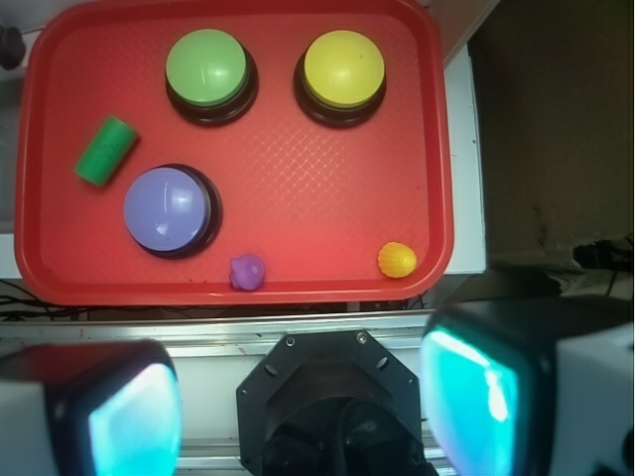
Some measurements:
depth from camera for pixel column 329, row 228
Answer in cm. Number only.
30.9
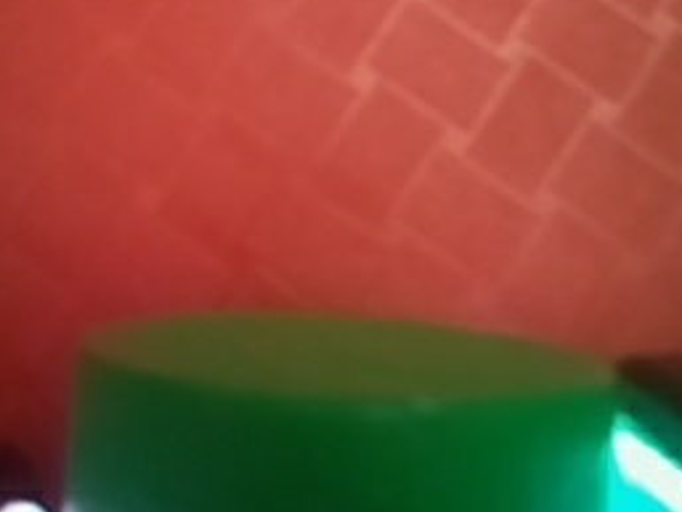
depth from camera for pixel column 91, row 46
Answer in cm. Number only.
6.6
